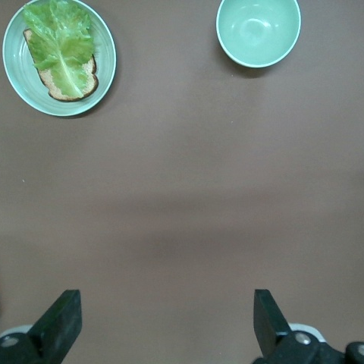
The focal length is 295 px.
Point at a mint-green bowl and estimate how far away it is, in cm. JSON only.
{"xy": [258, 31], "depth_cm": 50.4}
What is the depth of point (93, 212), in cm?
57.7
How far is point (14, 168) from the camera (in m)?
0.565
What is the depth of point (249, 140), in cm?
54.5
